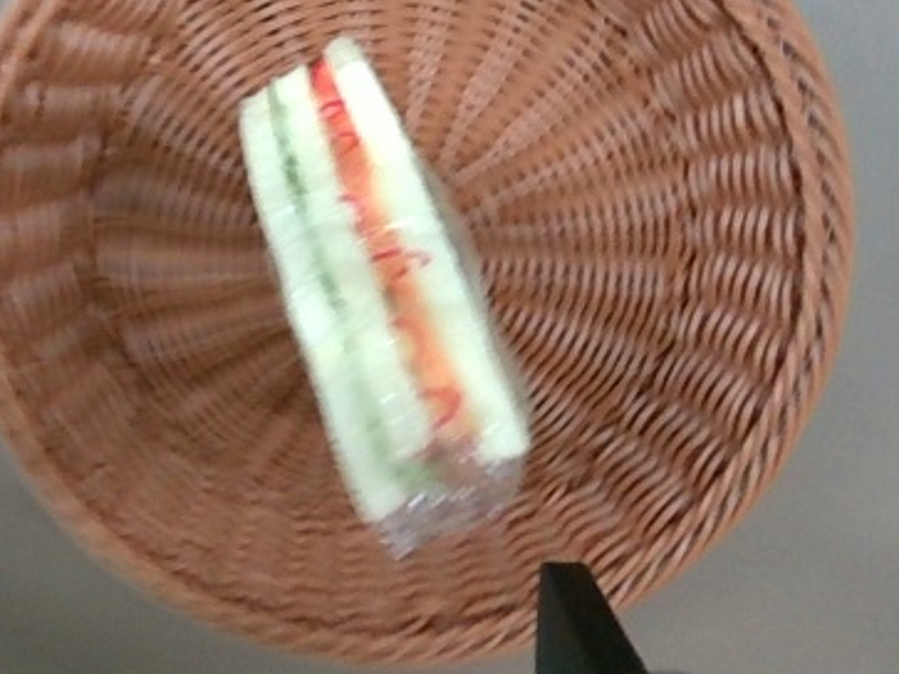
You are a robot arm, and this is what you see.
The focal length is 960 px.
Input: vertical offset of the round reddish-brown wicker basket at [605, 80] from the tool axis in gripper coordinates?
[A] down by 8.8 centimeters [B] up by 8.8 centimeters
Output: [B]
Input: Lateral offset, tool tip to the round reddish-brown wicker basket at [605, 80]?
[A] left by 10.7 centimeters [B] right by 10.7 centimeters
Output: [B]
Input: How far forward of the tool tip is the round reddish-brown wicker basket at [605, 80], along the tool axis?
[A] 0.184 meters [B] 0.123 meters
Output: [A]
